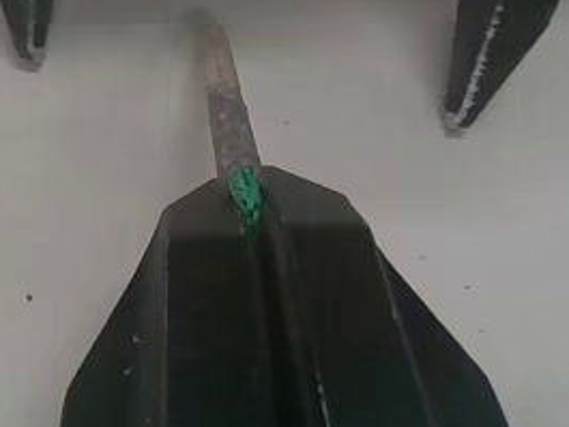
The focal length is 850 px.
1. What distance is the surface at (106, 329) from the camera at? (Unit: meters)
0.072m
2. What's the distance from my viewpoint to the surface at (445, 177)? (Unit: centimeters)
12.6cm
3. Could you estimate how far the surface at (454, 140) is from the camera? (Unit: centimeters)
12.9cm
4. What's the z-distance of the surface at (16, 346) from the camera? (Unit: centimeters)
10.4cm
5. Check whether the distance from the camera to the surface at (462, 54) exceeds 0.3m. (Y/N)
N
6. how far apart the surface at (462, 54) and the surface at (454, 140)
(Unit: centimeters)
1.3cm
